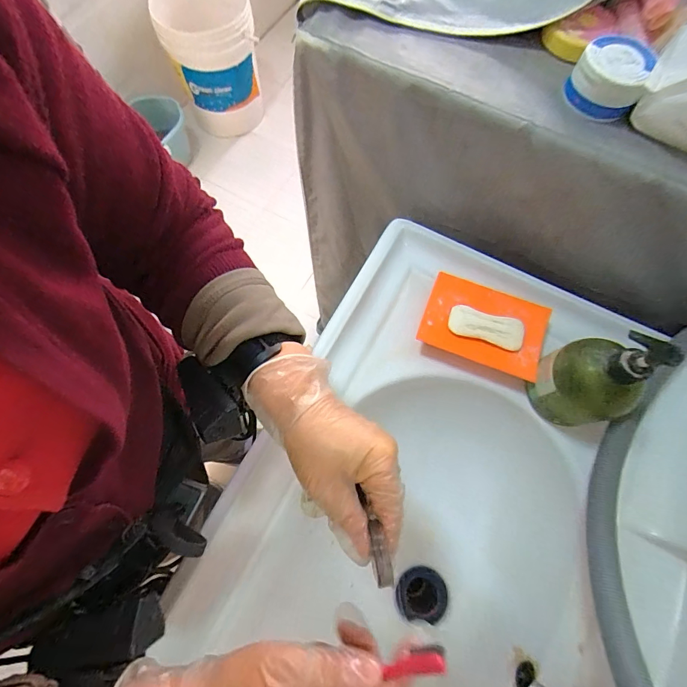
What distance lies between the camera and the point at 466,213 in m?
0.495

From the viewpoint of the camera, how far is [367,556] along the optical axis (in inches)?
9.62

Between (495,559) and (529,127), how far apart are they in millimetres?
492

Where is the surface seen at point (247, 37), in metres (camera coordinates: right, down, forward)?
(-0.330, -1.053, 1.285)

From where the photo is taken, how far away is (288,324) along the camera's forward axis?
0.292m

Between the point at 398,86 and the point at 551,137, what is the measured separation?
0.535 feet

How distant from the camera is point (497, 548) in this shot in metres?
0.470

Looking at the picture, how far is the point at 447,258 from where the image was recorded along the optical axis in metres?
0.489

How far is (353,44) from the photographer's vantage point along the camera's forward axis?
0.398 metres

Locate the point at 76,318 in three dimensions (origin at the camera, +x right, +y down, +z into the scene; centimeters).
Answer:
(-12.9, -1.2, 18.1)

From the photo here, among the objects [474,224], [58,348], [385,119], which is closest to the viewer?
[58,348]

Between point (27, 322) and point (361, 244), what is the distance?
568 millimetres

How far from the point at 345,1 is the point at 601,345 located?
1.479 ft

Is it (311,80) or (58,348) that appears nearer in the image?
(58,348)

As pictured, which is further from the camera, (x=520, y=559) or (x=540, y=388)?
(x=520, y=559)

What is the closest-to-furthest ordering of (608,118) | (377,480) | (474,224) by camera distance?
(377,480), (608,118), (474,224)

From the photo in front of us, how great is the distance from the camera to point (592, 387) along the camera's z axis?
366 millimetres

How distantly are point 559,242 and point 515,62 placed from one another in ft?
0.672

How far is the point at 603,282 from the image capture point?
1.533 feet

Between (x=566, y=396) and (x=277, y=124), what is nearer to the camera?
(x=566, y=396)

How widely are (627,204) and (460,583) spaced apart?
1.573 ft

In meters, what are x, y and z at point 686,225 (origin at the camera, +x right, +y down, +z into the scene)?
(0.340, -0.117, 0.370)

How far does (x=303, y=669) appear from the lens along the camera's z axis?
0.688 feet
